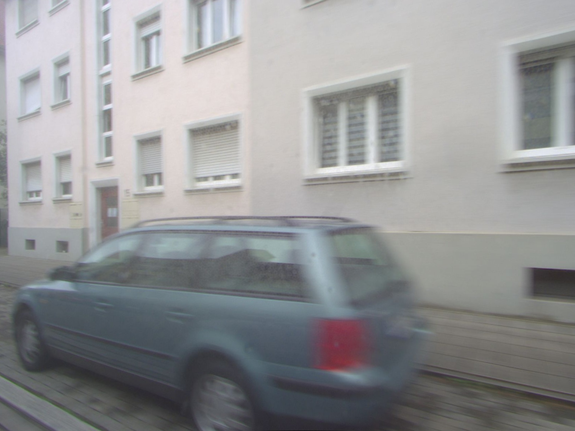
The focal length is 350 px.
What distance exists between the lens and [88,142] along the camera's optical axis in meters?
11.5

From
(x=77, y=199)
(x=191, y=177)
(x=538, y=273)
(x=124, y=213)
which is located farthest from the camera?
(x=77, y=199)

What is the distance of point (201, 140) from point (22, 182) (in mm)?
9642

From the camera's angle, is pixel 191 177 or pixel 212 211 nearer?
pixel 212 211

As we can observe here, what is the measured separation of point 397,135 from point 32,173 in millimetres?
14119

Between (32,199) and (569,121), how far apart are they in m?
16.5

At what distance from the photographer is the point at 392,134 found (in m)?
5.90

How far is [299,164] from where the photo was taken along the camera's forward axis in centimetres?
645

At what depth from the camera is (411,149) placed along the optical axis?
5.37 meters

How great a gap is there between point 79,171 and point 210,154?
565 cm

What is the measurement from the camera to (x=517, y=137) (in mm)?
4715

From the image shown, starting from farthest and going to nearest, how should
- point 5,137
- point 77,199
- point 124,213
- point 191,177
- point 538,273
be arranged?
point 5,137 → point 77,199 → point 124,213 → point 191,177 → point 538,273

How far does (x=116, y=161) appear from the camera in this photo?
10.7 m

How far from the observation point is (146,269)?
114 inches

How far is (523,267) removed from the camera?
4.47m

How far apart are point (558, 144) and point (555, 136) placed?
0.42 feet

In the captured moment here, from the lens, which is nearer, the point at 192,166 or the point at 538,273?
the point at 538,273

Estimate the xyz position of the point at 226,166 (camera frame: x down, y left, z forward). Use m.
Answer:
(-1.09, 1.41, 8.28)

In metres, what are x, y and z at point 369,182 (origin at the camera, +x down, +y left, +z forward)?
(-0.52, -1.34, 5.72)

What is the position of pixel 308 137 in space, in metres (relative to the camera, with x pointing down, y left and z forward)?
(-1.35, -0.37, 6.38)

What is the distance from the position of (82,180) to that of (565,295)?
12.5 m

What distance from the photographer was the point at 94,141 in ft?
37.3

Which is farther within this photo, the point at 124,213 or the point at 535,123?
the point at 124,213
